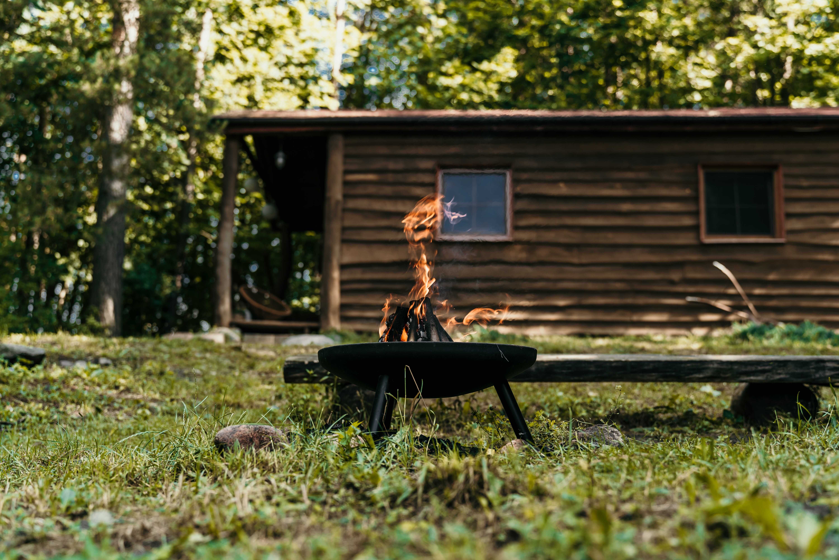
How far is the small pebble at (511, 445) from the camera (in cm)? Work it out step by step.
Endpoints: (499, 449), (528, 445)
True size ≈ 12.9 cm
Apparent size = sqrt((528 - 499)^2 + (449 - 445)^2) = 29 px
Focal length ≈ 620 px
Distance from the camera = focal length * true size / apparent size = 620 * 12.9 / 29 = 275.8 cm
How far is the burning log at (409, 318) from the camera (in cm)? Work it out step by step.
Endpoints: (379, 340), (452, 339)
True size ≈ 36.7 cm
Apparent size = sqrt((452 - 379)^2 + (340 - 339)^2) = 73 px
Distance from the camera = focal length * true size / apparent size = 620 * 36.7 / 73 = 311.7 cm
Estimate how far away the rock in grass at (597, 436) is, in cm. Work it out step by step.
Endpoints: (575, 434), (623, 440)
True size ≈ 22.4 cm
Apparent size = sqrt((623 - 575)^2 + (440 - 434)^2) = 48 px
Distance from the camera = focal length * true size / apparent size = 620 * 22.4 / 48 = 289.3 cm
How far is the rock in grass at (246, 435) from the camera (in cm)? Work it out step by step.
Endpoints: (213, 439), (287, 437)
True size ≈ 31.6 cm
Apparent size = sqrt((287 - 213)^2 + (439 - 437)^2) = 74 px
Distance from the camera = focal length * true size / apparent size = 620 * 31.6 / 74 = 264.8 cm
